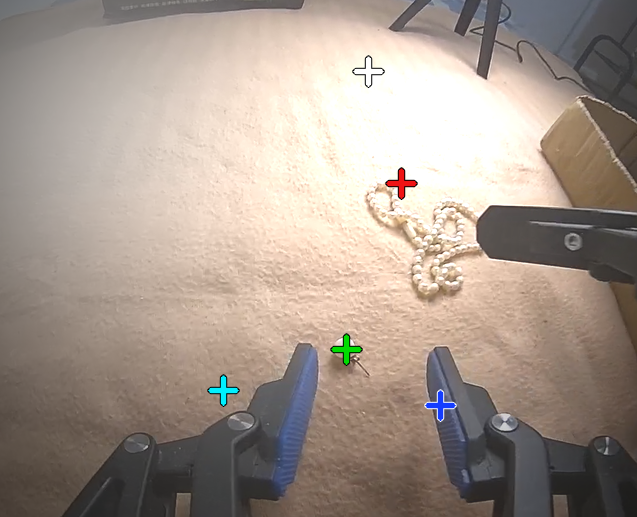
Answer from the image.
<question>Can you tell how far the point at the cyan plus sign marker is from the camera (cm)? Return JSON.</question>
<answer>{"value_cm": 12.4}</answer>
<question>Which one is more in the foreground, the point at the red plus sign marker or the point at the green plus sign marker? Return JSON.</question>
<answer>{"value": "point at the green plus sign marker"}</answer>
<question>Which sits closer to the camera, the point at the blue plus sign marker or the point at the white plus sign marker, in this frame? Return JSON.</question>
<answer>{"value": "point at the blue plus sign marker"}</answer>
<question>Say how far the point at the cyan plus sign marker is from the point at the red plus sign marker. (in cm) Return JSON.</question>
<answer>{"value_cm": 14.4}</answer>
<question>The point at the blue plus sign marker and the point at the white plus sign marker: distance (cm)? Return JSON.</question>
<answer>{"value_cm": 26.4}</answer>
